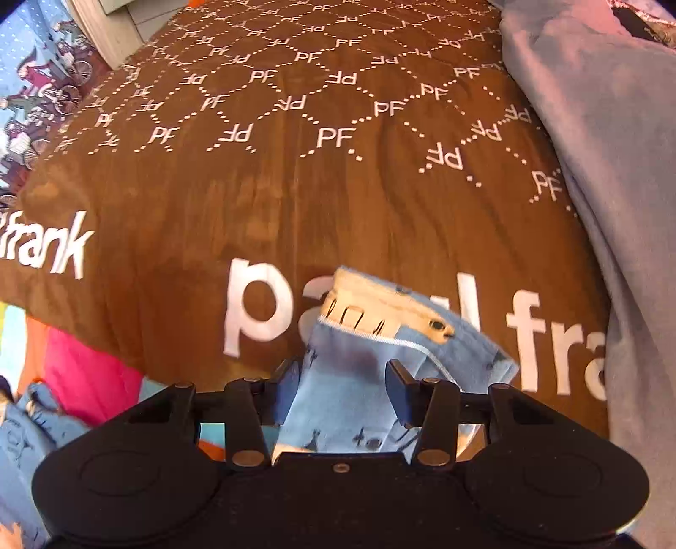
Distance (the leg cuff at pixel (380, 330), the spot at (509, 349)): 4 inches
Distance (the spot at (321, 322), the spot at (166, 455)): 5 inches
Distance (the spot at (143, 333), the spot at (247, 33)): 19 inches
Distance (the spot at (81, 330), the spot at (395, 38)): 20 inches
estimated depth of the leg cuff at pixel (380, 330): 7 inches
larger camera distance the spot at (247, 33) or the spot at (509, 349): the spot at (247, 33)
farther object (the spot at (166, 455) | the spot at (81, 330)): the spot at (81, 330)
